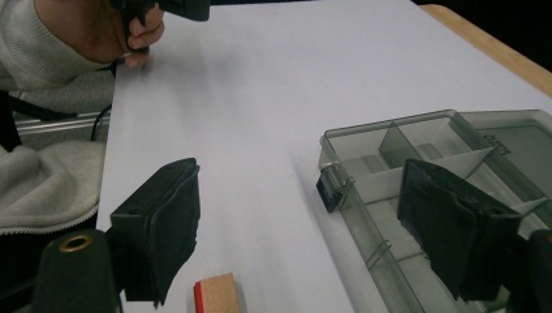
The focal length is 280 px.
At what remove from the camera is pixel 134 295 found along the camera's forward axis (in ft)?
0.221

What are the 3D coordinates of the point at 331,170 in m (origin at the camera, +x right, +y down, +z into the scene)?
(0.041, 0.010, 0.210)

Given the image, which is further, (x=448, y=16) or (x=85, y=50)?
(x=448, y=16)

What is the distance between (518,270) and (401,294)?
0.355ft

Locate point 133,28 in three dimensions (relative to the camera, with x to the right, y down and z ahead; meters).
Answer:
(-0.140, -0.126, 0.276)

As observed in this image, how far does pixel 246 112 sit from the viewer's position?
0.299 meters

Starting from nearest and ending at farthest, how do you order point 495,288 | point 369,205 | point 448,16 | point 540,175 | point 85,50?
1. point 495,288
2. point 369,205
3. point 540,175
4. point 85,50
5. point 448,16

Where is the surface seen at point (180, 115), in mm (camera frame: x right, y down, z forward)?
(-98, -42, 291)

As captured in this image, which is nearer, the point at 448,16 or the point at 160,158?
the point at 160,158

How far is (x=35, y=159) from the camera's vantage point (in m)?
0.274

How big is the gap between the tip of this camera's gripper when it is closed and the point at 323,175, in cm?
10.8

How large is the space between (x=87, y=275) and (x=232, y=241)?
16.0 cm

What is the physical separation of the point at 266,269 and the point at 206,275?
0.040 meters

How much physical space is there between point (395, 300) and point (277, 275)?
0.243ft

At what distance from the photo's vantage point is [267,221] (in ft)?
0.716

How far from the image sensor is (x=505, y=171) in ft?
0.724

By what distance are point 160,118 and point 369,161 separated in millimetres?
208

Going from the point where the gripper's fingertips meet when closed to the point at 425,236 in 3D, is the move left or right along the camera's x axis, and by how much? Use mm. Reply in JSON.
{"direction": "right", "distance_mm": 36}

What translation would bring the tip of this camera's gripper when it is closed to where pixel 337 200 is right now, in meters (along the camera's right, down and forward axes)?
(0.037, 0.026, 0.097)

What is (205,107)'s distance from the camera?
0.988 ft

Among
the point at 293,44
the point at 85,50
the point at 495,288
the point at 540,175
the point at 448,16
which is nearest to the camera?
the point at 495,288

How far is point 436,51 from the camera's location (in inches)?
16.09

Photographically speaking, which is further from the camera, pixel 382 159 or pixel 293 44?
pixel 293 44

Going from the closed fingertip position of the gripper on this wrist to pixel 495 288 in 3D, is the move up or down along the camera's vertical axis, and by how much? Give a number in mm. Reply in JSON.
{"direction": "down", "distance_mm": 25}

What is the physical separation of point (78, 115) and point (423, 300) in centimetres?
137.4

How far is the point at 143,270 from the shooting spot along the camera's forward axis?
6.5cm

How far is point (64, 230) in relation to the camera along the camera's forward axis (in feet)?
0.776
